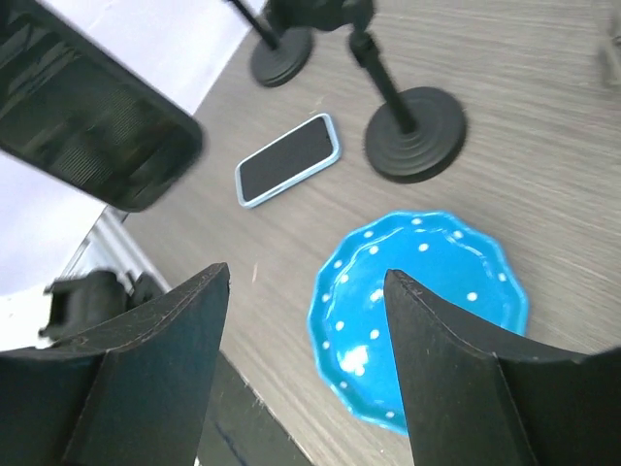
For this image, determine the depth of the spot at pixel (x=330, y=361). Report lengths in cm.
36.8cm

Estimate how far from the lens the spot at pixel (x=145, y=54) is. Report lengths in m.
0.628m

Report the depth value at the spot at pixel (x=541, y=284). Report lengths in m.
0.310m

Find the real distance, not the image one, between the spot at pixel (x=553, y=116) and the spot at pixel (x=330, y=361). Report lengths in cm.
31.1cm

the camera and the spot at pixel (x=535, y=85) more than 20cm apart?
yes

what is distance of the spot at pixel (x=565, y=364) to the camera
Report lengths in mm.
44mm

